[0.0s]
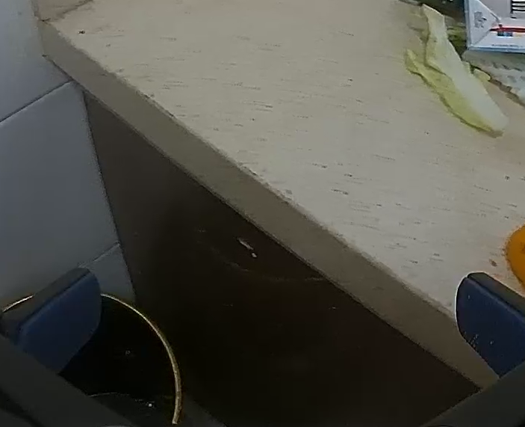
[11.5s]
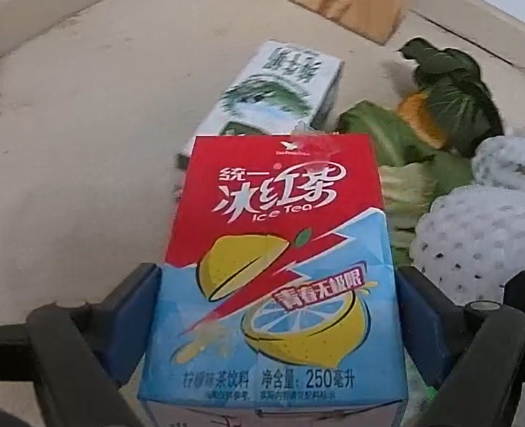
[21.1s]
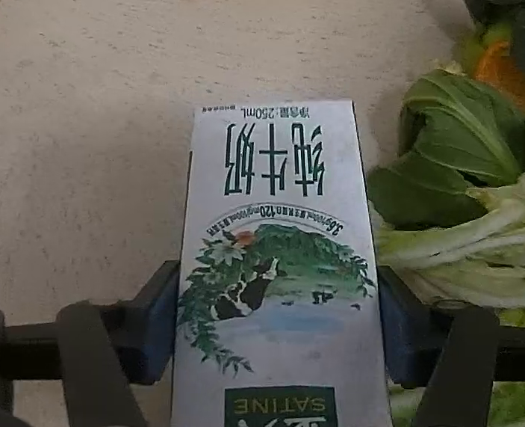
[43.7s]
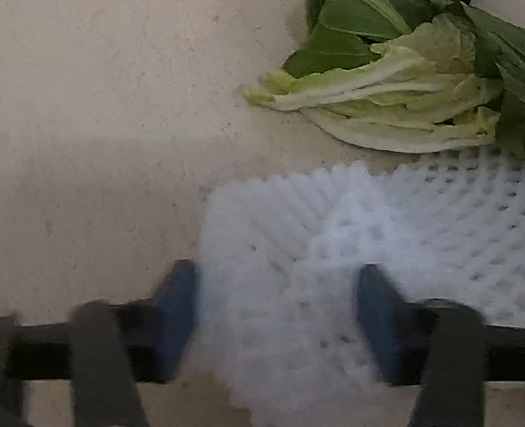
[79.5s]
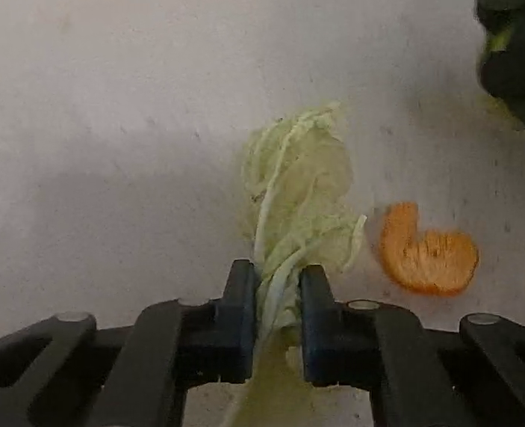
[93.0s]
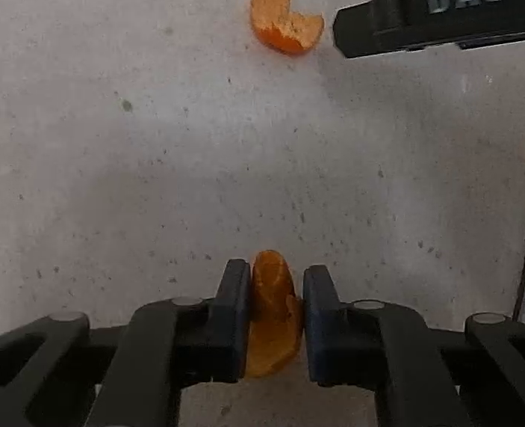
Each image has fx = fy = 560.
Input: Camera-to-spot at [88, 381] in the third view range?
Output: About 7.8 cm.
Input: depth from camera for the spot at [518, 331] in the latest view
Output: About 8.5 cm.
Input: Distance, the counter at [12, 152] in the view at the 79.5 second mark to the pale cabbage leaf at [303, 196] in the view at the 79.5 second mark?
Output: About 14.1 cm.
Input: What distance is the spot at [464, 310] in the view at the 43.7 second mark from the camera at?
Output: About 9.9 cm.
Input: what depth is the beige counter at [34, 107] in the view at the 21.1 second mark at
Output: About 22.5 cm.
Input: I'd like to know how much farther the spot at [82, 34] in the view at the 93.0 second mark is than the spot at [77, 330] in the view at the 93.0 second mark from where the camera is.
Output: About 15.3 cm.
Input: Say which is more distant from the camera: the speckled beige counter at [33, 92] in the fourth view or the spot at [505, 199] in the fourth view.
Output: The speckled beige counter at [33, 92] in the fourth view.
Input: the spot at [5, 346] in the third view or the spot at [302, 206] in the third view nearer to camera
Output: The spot at [5, 346] in the third view.
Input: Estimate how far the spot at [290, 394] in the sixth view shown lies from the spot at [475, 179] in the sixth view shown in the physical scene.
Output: About 12.1 cm.
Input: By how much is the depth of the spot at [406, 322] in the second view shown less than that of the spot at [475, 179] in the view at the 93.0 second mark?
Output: 9.6 cm.
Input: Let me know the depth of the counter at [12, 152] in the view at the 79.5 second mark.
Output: About 22.5 cm.
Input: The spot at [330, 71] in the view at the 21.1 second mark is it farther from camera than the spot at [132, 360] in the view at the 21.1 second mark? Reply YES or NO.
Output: YES.
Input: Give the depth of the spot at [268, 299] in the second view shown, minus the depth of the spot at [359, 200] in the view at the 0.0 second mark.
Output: -13.9 cm.
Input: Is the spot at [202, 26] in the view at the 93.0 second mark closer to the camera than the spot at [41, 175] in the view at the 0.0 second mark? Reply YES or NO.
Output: YES.
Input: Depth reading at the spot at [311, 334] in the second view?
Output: About 12.8 cm.
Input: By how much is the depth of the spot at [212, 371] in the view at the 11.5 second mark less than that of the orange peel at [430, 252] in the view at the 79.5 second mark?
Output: 7.4 cm.
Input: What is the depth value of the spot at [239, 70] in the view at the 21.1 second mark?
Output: About 25.0 cm.
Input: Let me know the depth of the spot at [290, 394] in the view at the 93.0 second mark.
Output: About 17.0 cm.
